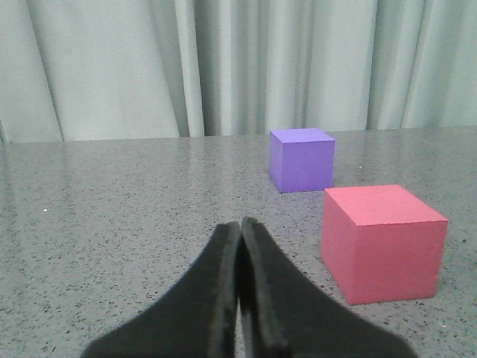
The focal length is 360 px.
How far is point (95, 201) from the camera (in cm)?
40.0
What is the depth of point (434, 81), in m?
0.692
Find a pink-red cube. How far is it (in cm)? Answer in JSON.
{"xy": [383, 236], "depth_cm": 22.7}
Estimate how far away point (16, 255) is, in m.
0.300
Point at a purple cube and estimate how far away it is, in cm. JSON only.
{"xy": [302, 153], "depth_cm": 40.1}
